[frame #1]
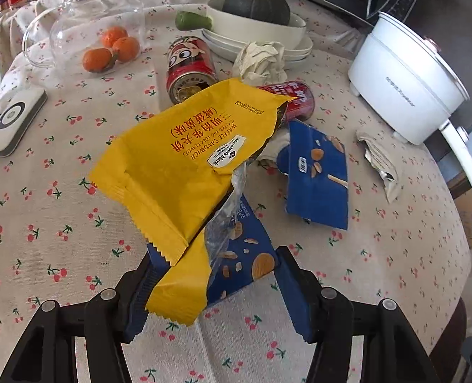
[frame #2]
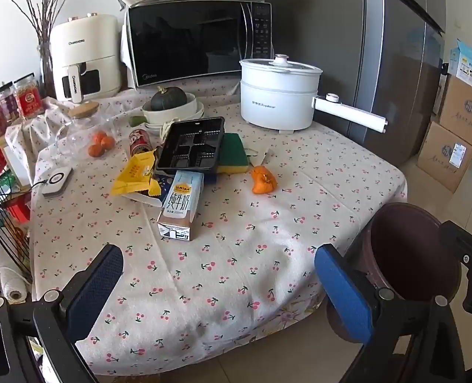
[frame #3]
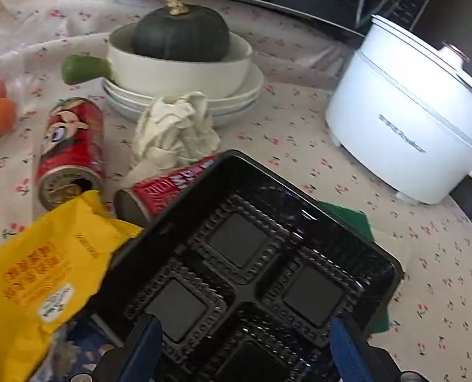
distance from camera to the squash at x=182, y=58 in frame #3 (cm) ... 26.8
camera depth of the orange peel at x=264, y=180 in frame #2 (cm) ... 37.9
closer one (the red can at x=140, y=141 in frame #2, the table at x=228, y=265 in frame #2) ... table
